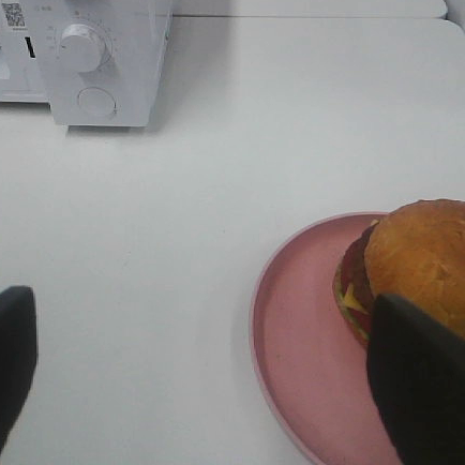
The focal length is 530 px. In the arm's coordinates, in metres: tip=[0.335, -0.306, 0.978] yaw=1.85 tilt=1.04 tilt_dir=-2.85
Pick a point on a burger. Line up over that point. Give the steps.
Burger: pixel (449, 273)
Where the gripper would land: below the picture
Offset right in the picture ≈ 0.134 m
Offset up in the picture ≈ 0.096 m
Picture right, in the arm's axes = (cos(yaw), sin(yaw)) = (cos(1.85), sin(1.85)) = (-0.276, 0.961)
Picture up, in the arm's axes = (-sin(yaw), cos(yaw)) = (-0.961, -0.276)
Move = offset right * picture right + offset up * picture up = 0.134 * (-0.276, 0.961) + 0.096 * (-0.961, -0.276) = (-0.129, 0.102) m
New position = tip + move = (0.335, -0.306) + (-0.129, 0.102) = (0.206, -0.204) m
Length of the move = sqrt((-0.129)^2 + 0.102^2) = 0.164 m
Lined up to begin with (within 0.02 m)? 0.164 >= 0.02, so no
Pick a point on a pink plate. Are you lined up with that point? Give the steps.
Pink plate: pixel (294, 348)
Where the gripper would land: below the picture
Offset right in the picture ≈ 0.060 m
Offset up in the picture ≈ 0.089 m
Picture right, in the arm's axes = (cos(yaw), sin(yaw)) = (cos(1.85), sin(1.85)) = (-0.276, 0.961)
Picture up, in the arm's axes = (-sin(yaw), cos(yaw)) = (-0.961, -0.276)
Move = offset right * picture right + offset up * picture up = 0.060 * (-0.276, 0.961) + 0.089 * (-0.961, -0.276) = (-0.102, 0.033) m
New position = tip + move = (0.335, -0.306) + (-0.102, 0.033) = (0.233, -0.273) m
Length of the move = sqrt((-0.102)^2 + 0.033^2) = 0.107 m
Lined up (within 0.02 m)? 0.107 >= 0.02, so no
